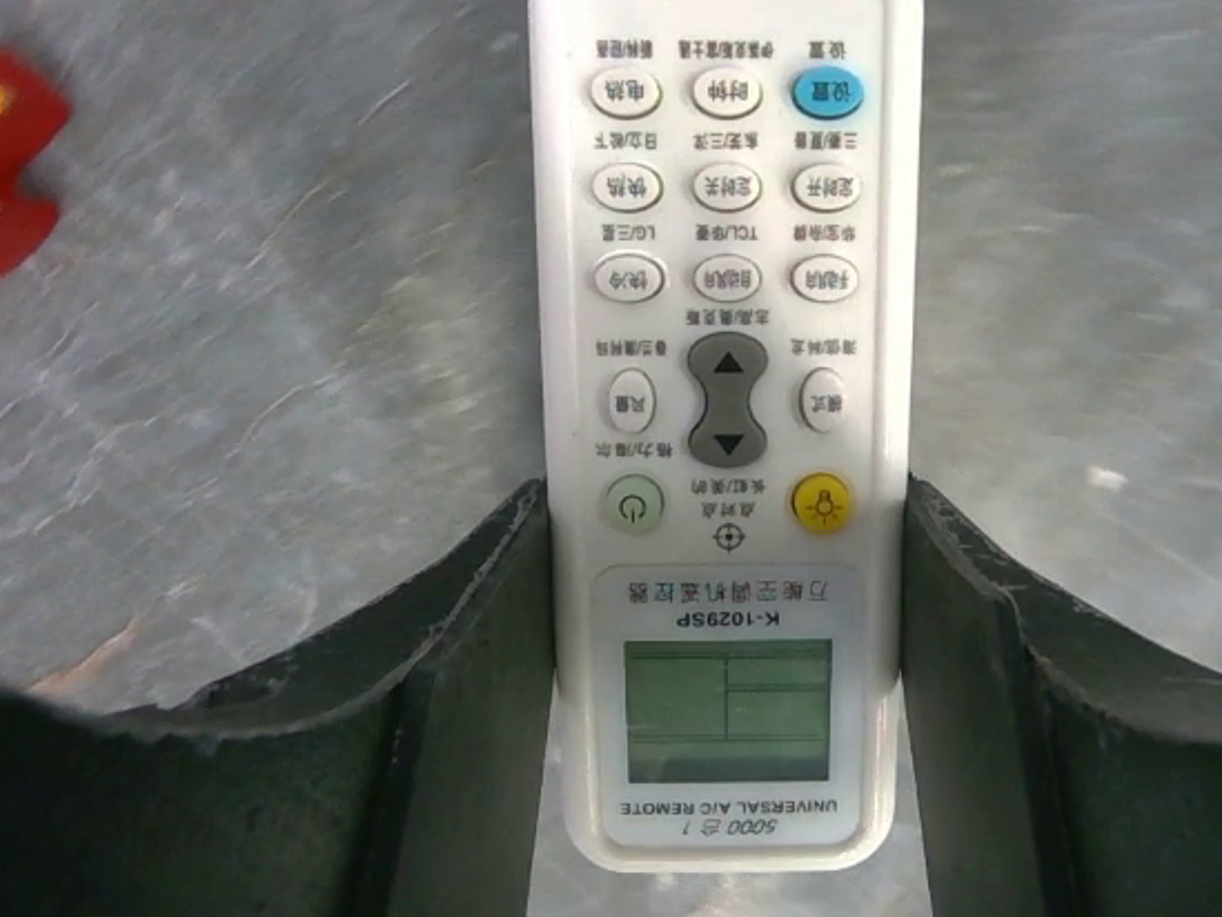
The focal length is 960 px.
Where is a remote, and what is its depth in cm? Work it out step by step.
Location: (722, 36)
Endpoints: (546, 399), (909, 399)
Apparent size = 909 − 546 = 363 px
Real size ≈ 4.8 cm
Depth = focal length × real size / apparent size = 960 × 4.8 / 363 = 12.7 cm
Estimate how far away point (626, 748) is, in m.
0.14
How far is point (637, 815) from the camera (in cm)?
13.7
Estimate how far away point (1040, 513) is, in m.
0.20
